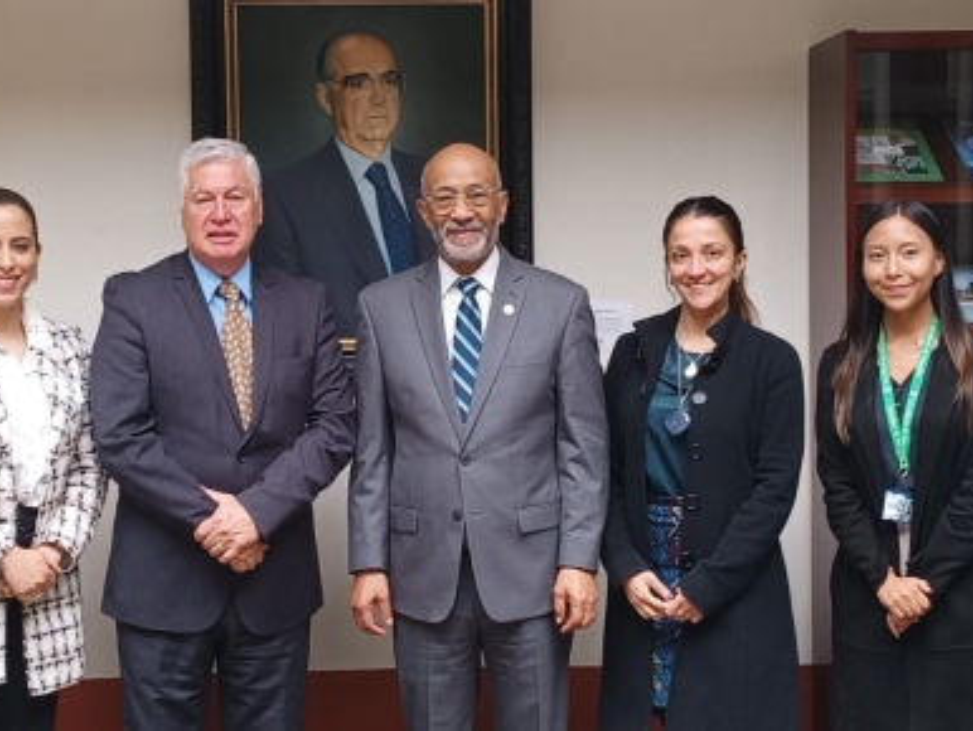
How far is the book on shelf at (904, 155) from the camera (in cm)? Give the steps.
Endpoints: (855, 172), (941, 172)
Actual size ≈ 22.4 cm
Size in pixels = 941 - 855 = 86 px
Focal length ≈ 1420 px
Distance = focal length × actual size / size in pixels = 1420 × 22.4 / 86 = 369.9 cm
